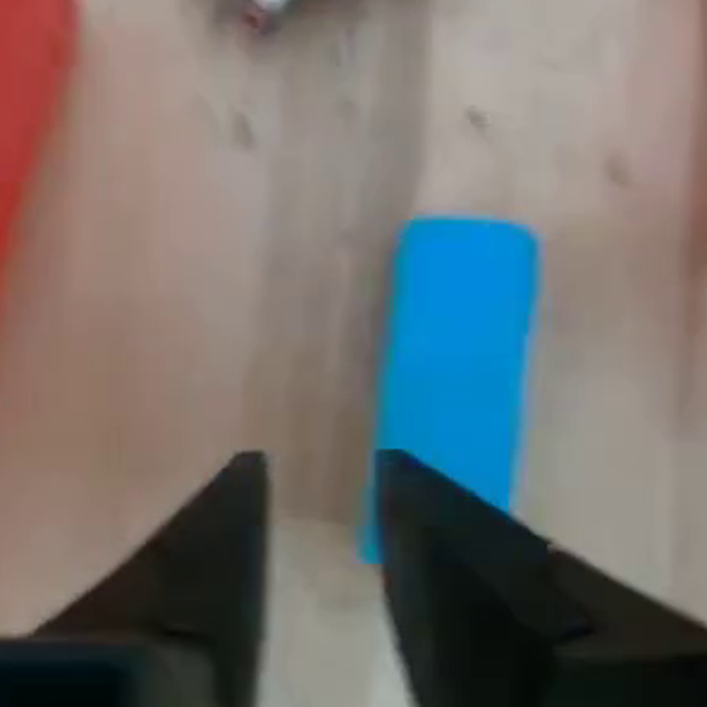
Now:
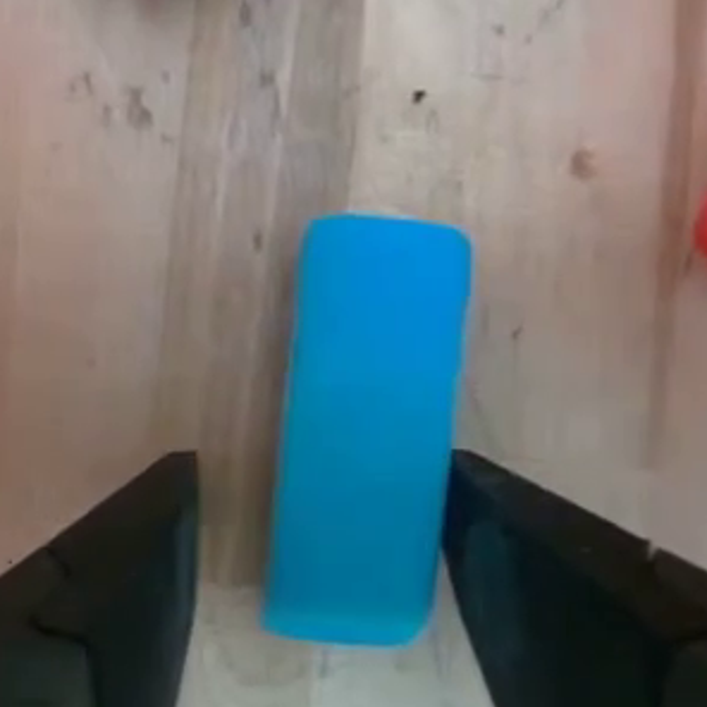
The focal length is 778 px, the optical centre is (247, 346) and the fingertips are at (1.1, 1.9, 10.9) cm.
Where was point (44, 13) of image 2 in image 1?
[171, 60]
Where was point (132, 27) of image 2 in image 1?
[240, 68]
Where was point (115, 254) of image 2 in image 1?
[225, 256]
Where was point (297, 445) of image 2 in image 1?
[394, 409]
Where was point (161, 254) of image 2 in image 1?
[261, 254]
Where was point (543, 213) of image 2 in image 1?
[583, 215]
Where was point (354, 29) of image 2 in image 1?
[422, 63]
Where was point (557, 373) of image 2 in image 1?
[599, 347]
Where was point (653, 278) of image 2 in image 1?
[681, 269]
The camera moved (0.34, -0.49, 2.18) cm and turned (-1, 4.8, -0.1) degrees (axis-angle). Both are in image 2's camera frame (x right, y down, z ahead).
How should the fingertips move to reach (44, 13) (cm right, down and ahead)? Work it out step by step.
In image 1: (171, 60)
Lens distortion: small
Corrected for the turn = (171, 60) rotated by (1, -4.8, 0.1) degrees = (104, 41)
Disparity in x = 104 - 44 = 60 px
Pixels from centre = 104 - 247 = -143 px
Depth = (focal length * move right - pixels from centre * move ahead) / disparity = (778 * 0.34 - (-143) * 2.18) / 60 = (264.52 - (-311.74)) / 60 = 576.26 / 60 = 9.6 cm
Right of the camera = (x - centre x) * depth / focal length = (44 - 247) * 9.6 / 778 = -2.5 cm
Down from the camera = (y - centre y) * depth / focal length = (13 - 346) * 9.6 / 778 = -4.1 cm
Offset = (right, down, depth) - fingertips = (-2.5, -4.1, 9.6) - (1.1, 1.9, 10.9) = (-3.6, -6.0, -1.3) cm
If I closed now, would that point be between the fingertips? no
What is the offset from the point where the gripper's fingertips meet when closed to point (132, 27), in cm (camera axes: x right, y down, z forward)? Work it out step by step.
In image 1: (240, 68)
Lens distortion: small
Corrected for the turn = (240, 68) rotated by (1, -4.8, 0.1) degrees = (175, 51)
Disparity in x = 175 - 132 = 43 px
Pixels from centre = 175 - 247 = -72 px
Depth = (focal length * move right - pixels from centre * move ahead) / disparity = (778 * 0.34 - (-72) * 2.18) / 43 = (264.52 - (-156.96)) / 43 = 421.48 / 43 = 9.8 cm
Right of the camera = (x - centre x) * depth / focal length = (132 - 247) * 9.8 / 778 = -1.4 cm
Down from the camera = (y - centre y) * depth / focal length = (27 - 346) * 9.8 / 778 = -4.0 cm
Offset = (right, down, depth) - fingertips = (-1.4, -4.0, 9.8) - (1.1, 1.9, 10.9) = (-2.5, -5.9, -1.1) cm
If I closed now, would that point be between the fingertips? no
